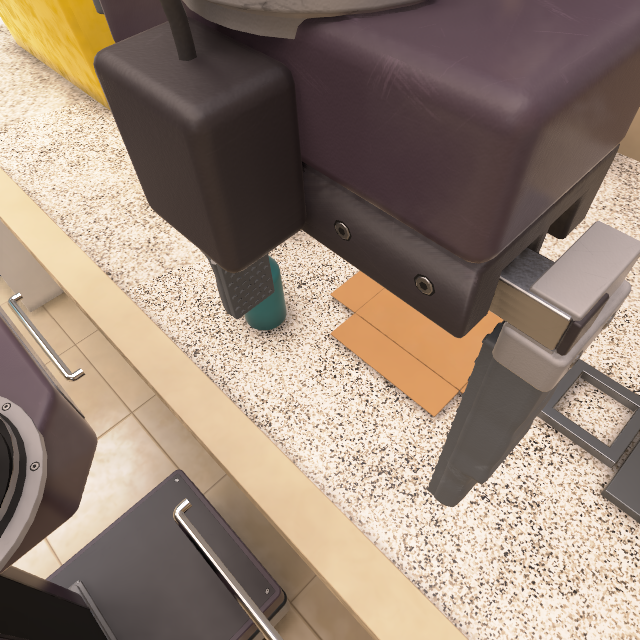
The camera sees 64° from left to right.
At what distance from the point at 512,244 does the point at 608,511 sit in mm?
587

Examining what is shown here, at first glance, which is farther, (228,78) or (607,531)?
(607,531)

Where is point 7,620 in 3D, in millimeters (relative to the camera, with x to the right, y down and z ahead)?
(-436, 419, 713)

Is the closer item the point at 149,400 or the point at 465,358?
the point at 465,358

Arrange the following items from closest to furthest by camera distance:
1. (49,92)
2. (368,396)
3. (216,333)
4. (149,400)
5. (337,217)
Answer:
(337,217) → (368,396) → (216,333) → (49,92) → (149,400)

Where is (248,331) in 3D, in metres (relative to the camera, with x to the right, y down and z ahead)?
(-0.101, 0.016, 0.721)

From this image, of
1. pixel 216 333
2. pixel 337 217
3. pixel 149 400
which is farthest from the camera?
pixel 149 400

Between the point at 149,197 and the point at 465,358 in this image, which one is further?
the point at 465,358

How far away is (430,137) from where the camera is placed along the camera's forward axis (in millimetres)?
70

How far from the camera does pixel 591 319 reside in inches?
3.47

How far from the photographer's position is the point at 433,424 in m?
0.623

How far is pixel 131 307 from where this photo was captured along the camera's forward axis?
0.745 meters

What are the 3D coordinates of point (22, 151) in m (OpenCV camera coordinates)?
(-0.592, -0.335, 1.017)

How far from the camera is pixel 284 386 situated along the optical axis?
664 mm

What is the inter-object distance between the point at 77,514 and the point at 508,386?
1622mm

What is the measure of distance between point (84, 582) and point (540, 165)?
132.8 cm

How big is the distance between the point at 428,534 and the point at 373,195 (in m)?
0.534

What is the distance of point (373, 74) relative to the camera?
7.1 cm

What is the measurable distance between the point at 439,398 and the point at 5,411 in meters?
0.466

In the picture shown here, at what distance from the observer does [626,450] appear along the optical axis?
592mm

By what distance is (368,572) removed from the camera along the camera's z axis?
0.518m

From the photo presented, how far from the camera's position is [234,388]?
666mm

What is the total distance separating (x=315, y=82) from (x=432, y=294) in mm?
41
